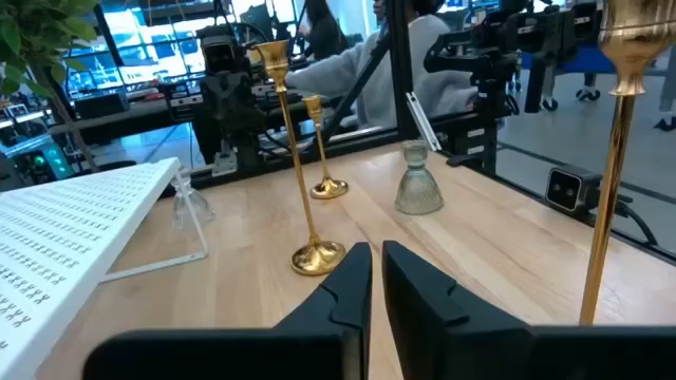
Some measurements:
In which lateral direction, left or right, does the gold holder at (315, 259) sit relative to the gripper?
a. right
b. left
b. left
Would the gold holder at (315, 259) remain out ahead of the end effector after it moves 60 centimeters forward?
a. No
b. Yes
a. No
